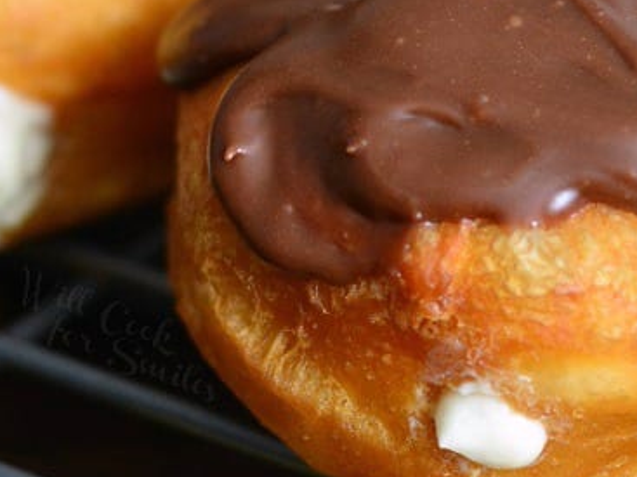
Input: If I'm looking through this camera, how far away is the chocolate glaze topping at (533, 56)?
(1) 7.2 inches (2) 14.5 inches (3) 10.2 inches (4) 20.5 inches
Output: 2
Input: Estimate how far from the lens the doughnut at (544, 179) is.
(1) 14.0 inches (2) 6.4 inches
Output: 1
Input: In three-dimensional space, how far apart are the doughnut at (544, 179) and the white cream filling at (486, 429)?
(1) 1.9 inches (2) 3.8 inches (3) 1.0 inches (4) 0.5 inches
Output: 3
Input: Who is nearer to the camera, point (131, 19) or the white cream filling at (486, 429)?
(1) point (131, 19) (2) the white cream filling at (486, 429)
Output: 2
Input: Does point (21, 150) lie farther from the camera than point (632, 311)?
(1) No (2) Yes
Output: 2
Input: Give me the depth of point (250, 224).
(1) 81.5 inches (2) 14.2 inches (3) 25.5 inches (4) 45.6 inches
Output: 2
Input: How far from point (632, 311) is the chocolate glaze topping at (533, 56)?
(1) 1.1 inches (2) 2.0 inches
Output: 1
